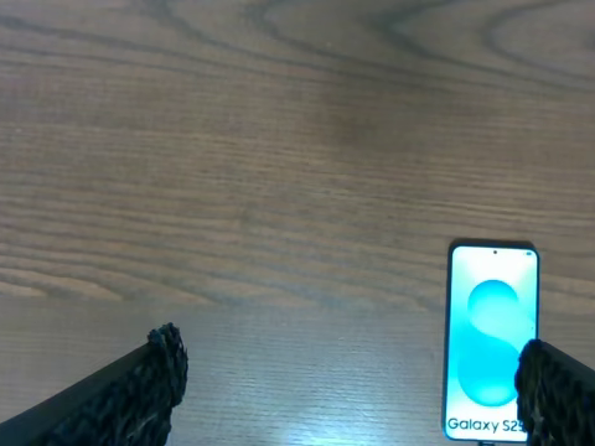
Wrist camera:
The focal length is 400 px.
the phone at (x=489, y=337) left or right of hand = Right.
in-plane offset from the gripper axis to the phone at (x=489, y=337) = Right 11 cm and down 15 cm.
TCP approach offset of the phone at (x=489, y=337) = 18 cm.
